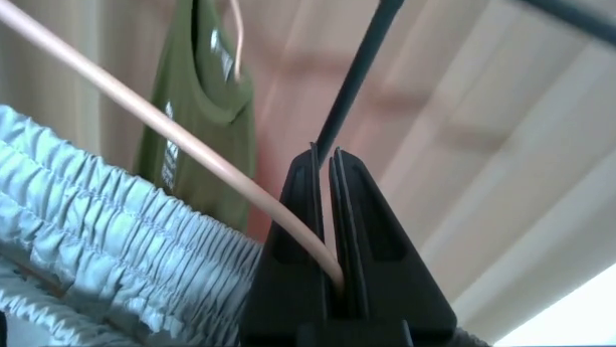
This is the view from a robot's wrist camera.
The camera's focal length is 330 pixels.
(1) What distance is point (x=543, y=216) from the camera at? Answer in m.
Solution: around 0.752 m
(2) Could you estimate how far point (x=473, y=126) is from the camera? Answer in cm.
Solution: around 60.6 cm
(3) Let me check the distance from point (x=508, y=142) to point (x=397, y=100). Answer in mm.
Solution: around 251 mm
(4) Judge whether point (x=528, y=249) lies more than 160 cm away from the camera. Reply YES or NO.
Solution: NO
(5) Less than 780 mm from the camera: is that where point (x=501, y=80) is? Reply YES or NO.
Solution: YES
